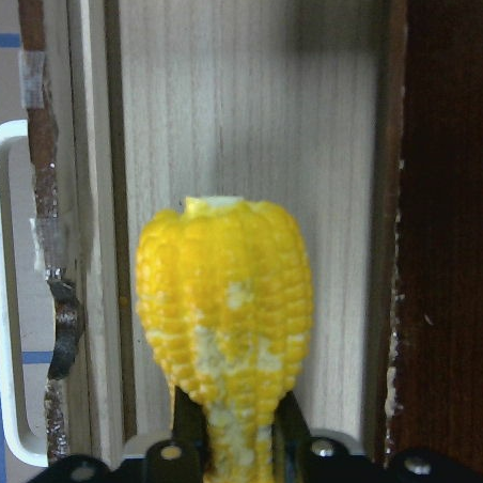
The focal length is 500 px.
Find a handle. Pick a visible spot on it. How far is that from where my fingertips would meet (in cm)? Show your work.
Where the fingertips would meet: pixel (231, 409), depth ≈ 16.0 cm
Handle: pixel (30, 448), depth ≈ 24.6 cm
Forward = object depth - fingertip depth = 24.6 - 16.0 = 8.6 cm
Right of the fingertips ≈ -9.3 cm
Down from the fingertips ≈ 5.0 cm
Straight-line distance = √(forward² + right² + down²) = √(8.6² + (-9.3)² + 5.0²) = 13.6 cm
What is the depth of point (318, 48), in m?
0.25
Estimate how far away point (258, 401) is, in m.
0.13
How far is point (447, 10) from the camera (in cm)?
16.2
